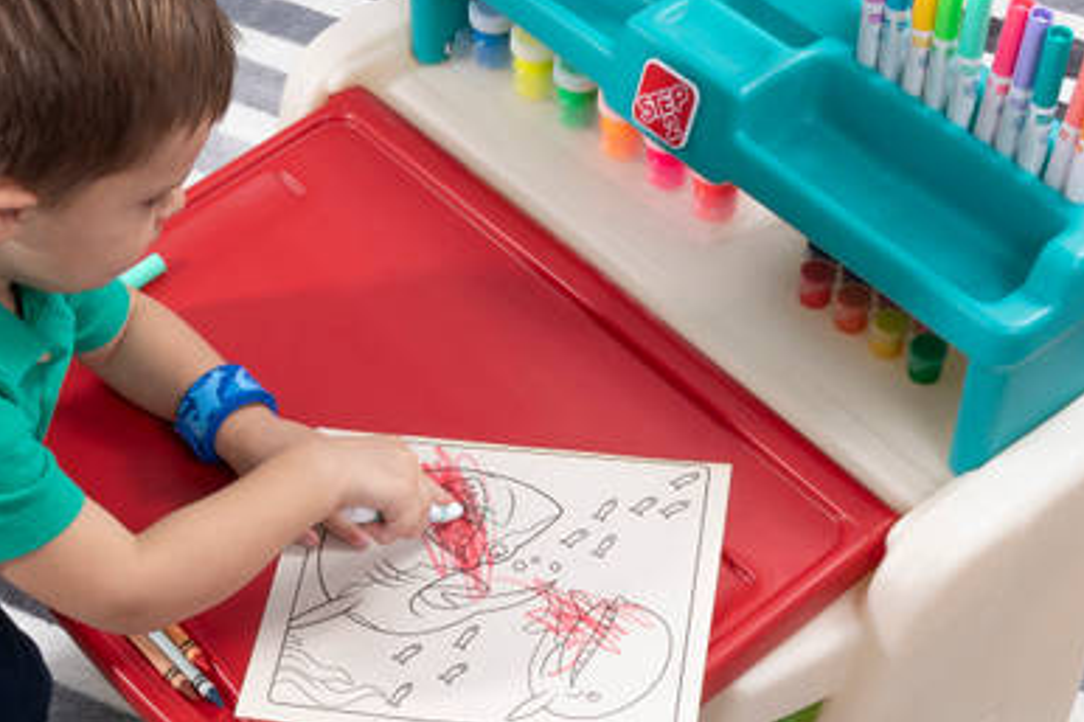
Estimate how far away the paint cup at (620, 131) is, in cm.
119.8
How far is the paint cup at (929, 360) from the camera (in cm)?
109.1
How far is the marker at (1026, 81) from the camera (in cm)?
97.8
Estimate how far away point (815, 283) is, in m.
1.13
